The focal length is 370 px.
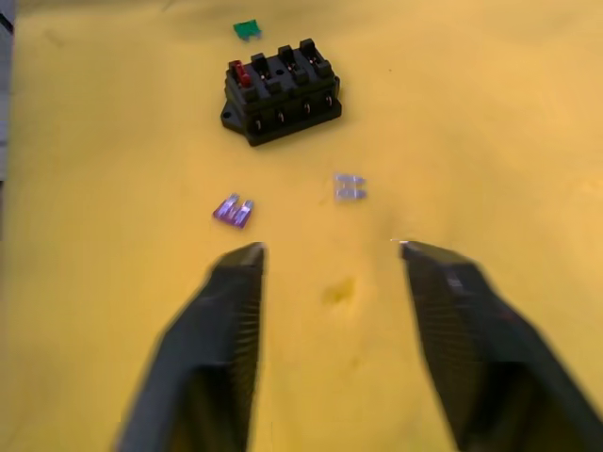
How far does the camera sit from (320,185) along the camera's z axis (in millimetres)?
213

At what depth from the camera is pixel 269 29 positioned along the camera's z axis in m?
0.285

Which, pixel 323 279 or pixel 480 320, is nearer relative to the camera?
pixel 480 320

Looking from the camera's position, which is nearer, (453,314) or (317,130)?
(453,314)

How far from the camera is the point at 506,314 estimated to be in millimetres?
65

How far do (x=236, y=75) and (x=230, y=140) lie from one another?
0.128 ft

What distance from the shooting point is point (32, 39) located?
0.939ft

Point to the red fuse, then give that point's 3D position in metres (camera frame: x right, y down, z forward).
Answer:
(240,72), at (-0.036, -0.088, 0.212)

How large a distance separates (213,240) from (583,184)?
8.36 inches

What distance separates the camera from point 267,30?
284 mm

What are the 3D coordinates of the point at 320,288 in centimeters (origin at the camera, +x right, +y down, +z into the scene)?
(0.9, 3.2, 18.1)

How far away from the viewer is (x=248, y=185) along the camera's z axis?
215 millimetres

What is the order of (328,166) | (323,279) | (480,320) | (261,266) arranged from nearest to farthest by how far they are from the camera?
(480,320) → (261,266) → (323,279) → (328,166)

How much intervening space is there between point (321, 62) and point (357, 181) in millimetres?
78

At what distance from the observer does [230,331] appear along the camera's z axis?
0.062 metres

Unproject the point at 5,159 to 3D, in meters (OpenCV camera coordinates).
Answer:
(-0.189, -0.041, 0.231)

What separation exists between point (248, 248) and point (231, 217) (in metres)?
0.110

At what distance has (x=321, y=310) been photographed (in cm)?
17.3
